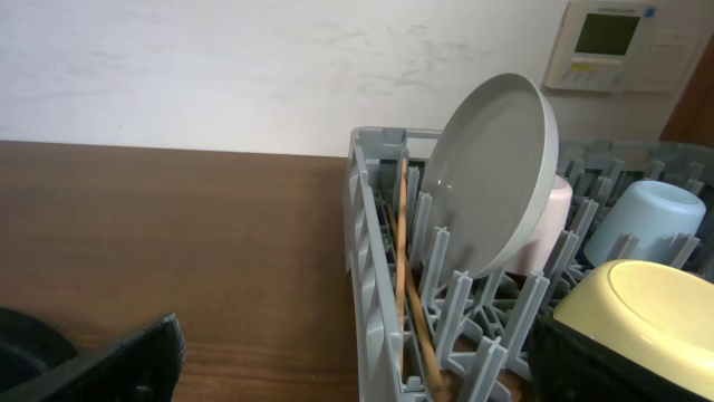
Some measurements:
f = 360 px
distance camera to the rack at (368, 280): 0.238 m
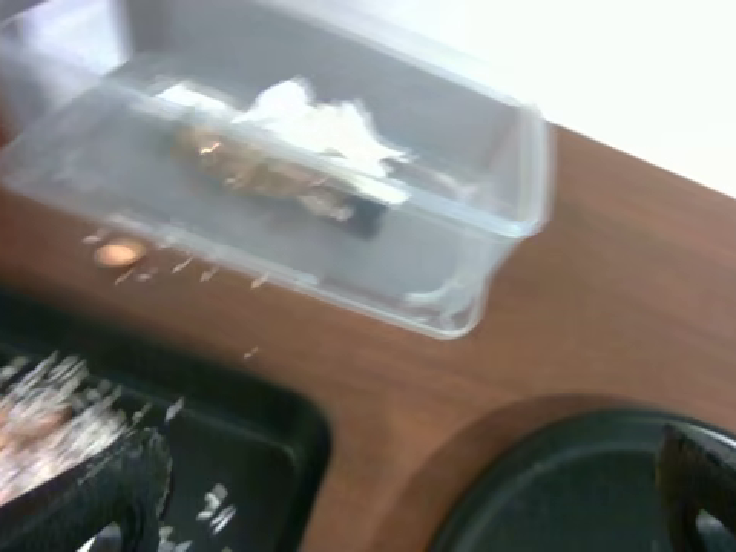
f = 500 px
distance camera to point (580, 137): 0.566 m
